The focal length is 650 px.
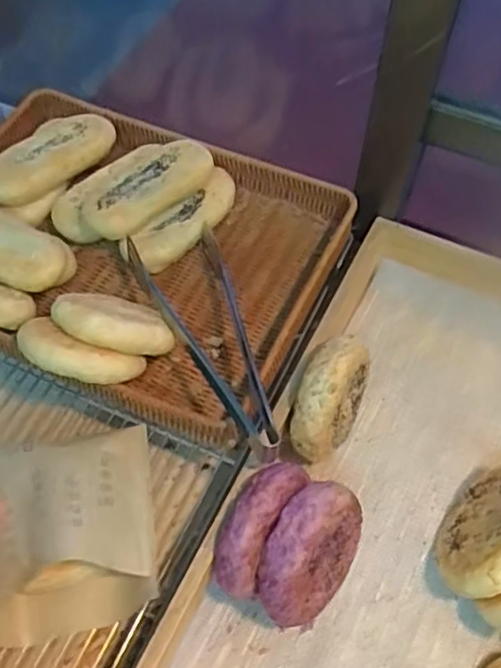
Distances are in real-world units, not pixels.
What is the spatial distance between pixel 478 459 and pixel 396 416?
8.8 cm

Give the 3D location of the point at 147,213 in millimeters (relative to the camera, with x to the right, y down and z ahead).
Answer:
(-106, -123, 681)

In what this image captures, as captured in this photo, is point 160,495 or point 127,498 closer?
point 127,498

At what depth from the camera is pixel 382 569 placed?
0.565 metres

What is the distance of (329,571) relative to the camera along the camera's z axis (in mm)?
515

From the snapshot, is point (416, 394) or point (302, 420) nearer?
point (302, 420)

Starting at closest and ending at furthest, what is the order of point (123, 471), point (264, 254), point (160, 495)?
point (123, 471) → point (160, 495) → point (264, 254)

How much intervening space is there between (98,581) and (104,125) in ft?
1.644

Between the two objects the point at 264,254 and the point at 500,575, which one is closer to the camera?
the point at 500,575

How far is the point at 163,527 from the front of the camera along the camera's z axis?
1.939 ft

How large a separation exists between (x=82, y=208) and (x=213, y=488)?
326 millimetres

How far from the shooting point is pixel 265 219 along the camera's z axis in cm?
73.4

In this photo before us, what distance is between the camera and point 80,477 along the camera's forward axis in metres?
0.528

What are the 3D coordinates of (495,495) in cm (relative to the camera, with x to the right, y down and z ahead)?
(20.9, 13.8, 54.4)

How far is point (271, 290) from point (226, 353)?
0.091 metres

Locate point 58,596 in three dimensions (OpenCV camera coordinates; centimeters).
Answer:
(-15.3, 20.8, 50.1)

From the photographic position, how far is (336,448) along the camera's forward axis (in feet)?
2.040

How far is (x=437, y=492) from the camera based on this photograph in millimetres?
604

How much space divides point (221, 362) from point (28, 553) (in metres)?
0.248

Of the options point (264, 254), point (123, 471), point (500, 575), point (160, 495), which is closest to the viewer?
point (500, 575)

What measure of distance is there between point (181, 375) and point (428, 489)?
25.9cm

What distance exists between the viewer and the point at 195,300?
2.203 feet

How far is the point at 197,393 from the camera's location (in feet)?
1.998
